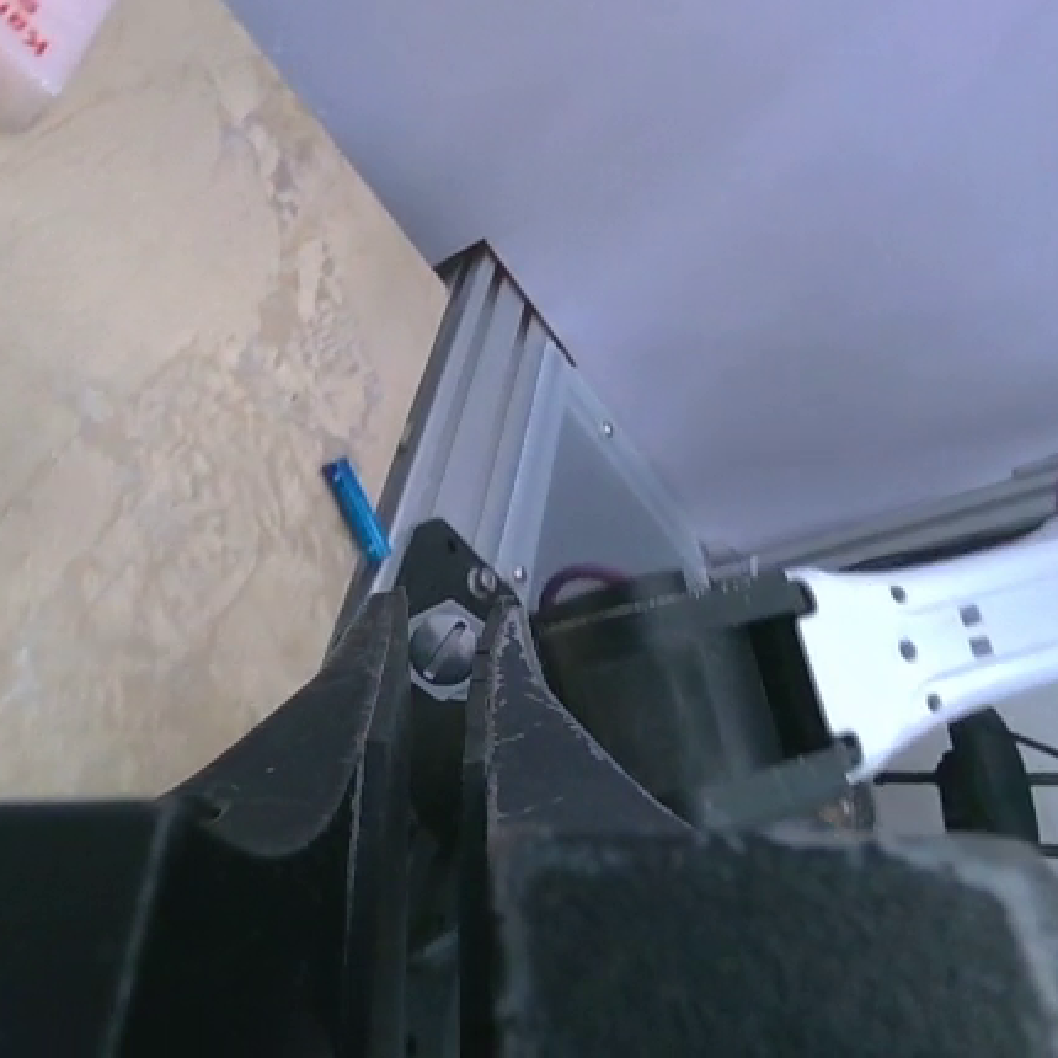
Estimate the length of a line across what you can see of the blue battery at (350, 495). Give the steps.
Physical size ≈ 4.3 cm
Edges: (333, 461), (382, 560)
Size in the image = √((382 - 333)² + (560 - 461)²) = 110 px
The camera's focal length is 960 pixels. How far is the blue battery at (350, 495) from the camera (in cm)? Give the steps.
Depth = focal length · physical size / size in the image = 960 · 4.3 / 110 = 37.5 cm
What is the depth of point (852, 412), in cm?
57.2
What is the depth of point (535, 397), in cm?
53.0
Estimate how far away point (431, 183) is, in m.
0.513
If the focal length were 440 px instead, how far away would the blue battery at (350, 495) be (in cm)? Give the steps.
Depth = focal length · physical size / size in the image = 440 · 4.3 / 110 = 17.2 cm
